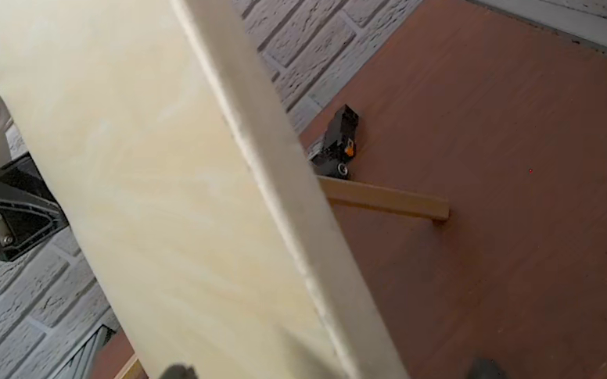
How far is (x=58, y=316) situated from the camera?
916 millimetres

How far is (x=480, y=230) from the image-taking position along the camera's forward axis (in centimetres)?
37.1

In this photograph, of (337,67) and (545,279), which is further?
(337,67)

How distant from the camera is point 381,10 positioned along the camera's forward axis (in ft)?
2.53

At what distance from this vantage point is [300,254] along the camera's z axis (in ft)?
0.28

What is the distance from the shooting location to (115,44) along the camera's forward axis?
0.360 ft

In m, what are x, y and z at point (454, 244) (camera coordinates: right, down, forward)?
(0.110, 0.035, 0.387)

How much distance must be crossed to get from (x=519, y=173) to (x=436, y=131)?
0.13 metres

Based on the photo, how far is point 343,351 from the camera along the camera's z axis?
0.09m

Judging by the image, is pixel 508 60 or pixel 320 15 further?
pixel 320 15

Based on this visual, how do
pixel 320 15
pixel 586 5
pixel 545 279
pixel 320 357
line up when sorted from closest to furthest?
1. pixel 320 357
2. pixel 545 279
3. pixel 586 5
4. pixel 320 15

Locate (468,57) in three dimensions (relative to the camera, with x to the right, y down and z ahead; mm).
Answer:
(168, -127, 514)

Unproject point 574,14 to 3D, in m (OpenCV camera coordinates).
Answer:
(0.244, -0.147, 0.441)

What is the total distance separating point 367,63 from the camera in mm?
729

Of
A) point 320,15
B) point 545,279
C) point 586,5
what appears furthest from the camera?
point 320,15

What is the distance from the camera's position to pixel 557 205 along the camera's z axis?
0.33 meters

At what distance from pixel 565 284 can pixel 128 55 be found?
0.27 metres

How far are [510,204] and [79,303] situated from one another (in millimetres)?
757

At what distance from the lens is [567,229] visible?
0.31 meters

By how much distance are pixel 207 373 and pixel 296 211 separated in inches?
4.47

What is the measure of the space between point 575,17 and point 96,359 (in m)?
0.81

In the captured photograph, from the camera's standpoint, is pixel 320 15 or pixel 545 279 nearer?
pixel 545 279

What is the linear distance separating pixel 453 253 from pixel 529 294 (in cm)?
7.7
